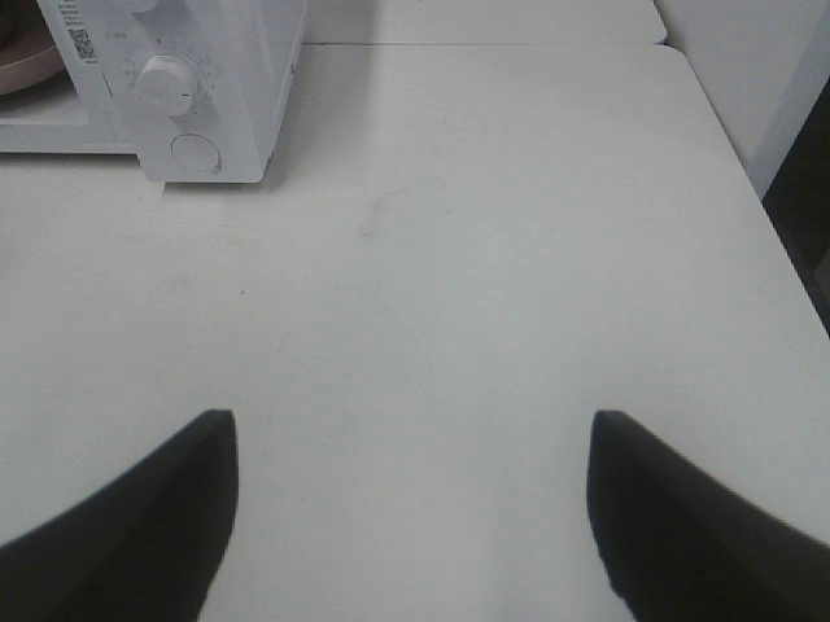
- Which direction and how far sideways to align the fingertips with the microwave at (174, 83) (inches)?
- 6.0 in left
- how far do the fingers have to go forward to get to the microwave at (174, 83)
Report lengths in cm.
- ~35.4 cm
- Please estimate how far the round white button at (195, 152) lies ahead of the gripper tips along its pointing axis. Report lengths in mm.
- ~400 mm
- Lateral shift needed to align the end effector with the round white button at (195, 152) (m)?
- 0.159 m left
